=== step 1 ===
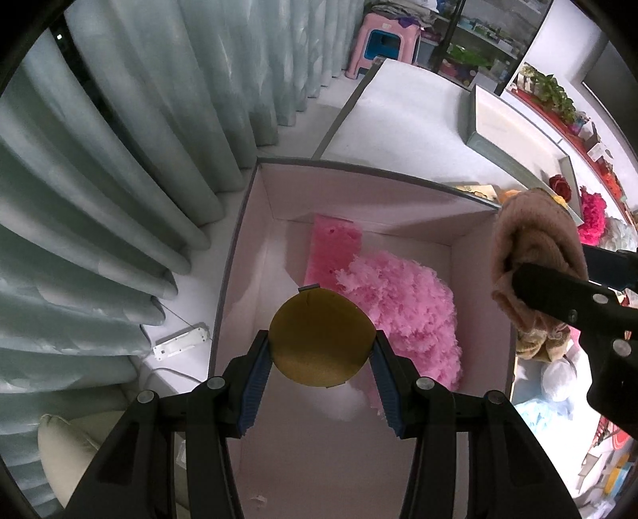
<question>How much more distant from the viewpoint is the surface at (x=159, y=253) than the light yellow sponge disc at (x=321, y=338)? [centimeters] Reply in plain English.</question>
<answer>The depth of the surface at (x=159, y=253) exceeds that of the light yellow sponge disc at (x=321, y=338) by 51.2cm.</answer>
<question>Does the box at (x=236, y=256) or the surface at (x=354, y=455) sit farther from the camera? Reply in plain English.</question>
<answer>Of the pair the box at (x=236, y=256) and the surface at (x=354, y=455), the one farther out is the surface at (x=354, y=455).</answer>
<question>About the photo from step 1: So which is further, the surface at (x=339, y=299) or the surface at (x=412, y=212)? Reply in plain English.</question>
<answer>Of the surface at (x=339, y=299) and the surface at (x=412, y=212), the more distant from the viewpoint is the surface at (x=412, y=212).</answer>
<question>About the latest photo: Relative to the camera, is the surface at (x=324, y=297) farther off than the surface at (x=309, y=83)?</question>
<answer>No.</answer>
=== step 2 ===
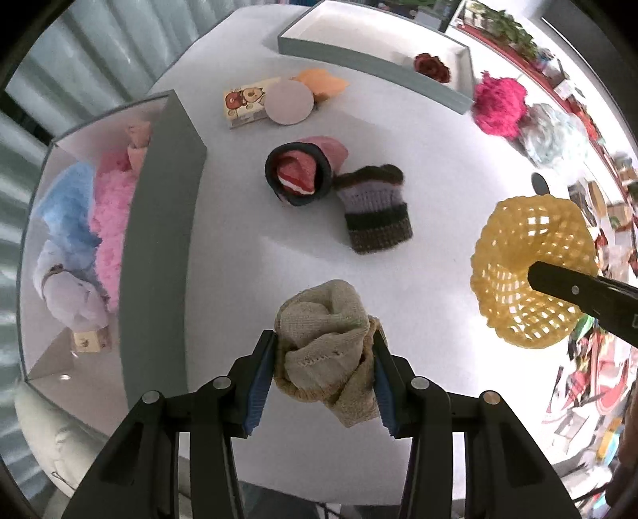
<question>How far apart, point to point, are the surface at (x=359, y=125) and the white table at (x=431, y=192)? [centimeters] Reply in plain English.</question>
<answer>The real-world distance between the surface at (x=359, y=125) and the white table at (x=431, y=192) is approximately 11.2cm.</answer>
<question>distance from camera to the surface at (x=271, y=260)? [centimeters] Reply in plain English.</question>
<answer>From the viewpoint of this photo, the surface at (x=271, y=260) is 22.4cm away.</answer>
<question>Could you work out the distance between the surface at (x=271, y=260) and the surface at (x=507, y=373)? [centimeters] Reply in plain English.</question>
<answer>Taking depth into account, the surface at (x=271, y=260) and the surface at (x=507, y=373) are 31.5cm apart.</answer>
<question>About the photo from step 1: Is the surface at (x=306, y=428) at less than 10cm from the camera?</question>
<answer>No.</answer>
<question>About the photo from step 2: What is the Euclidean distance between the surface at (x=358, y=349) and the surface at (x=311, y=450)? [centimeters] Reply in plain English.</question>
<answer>A straight line from the surface at (x=358, y=349) to the surface at (x=311, y=450) would be 18.9cm long.</answer>
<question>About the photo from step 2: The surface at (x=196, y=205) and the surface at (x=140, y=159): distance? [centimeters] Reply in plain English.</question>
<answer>The distance of the surface at (x=196, y=205) from the surface at (x=140, y=159) is about 8.1cm.</answer>
